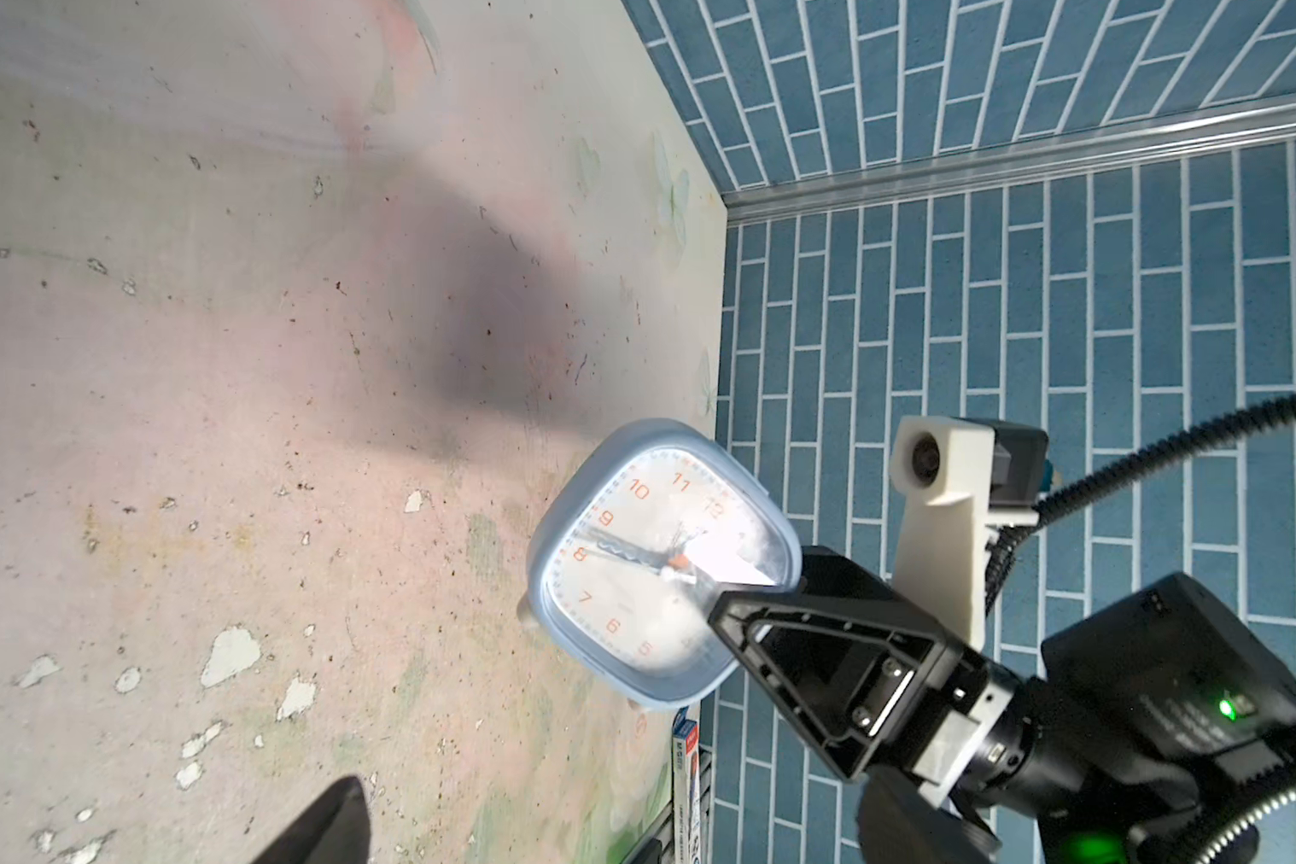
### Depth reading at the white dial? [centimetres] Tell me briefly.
The range from the camera to the white dial is 22.1 cm.

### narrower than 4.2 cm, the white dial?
no

